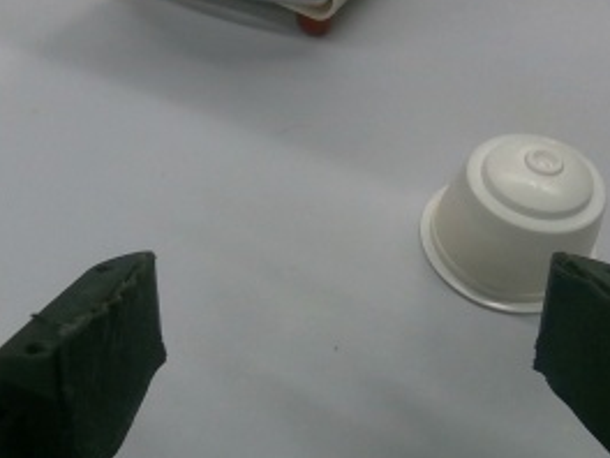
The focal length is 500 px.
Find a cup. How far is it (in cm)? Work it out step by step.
Position in the image: (516, 223)
Opposite edges: (455, 291), (578, 152)
Size in pixels = √((578 − 455)² + (291 − 152)²) = 186 px
Physical size ≈ 5.0 cm
Distance from the camera = focal length × physical size ÷ size in pixels = 500 × 5.0 ÷ 186 = 13.4 cm
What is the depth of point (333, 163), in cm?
18.2
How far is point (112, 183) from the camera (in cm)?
17.7
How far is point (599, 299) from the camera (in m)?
0.077
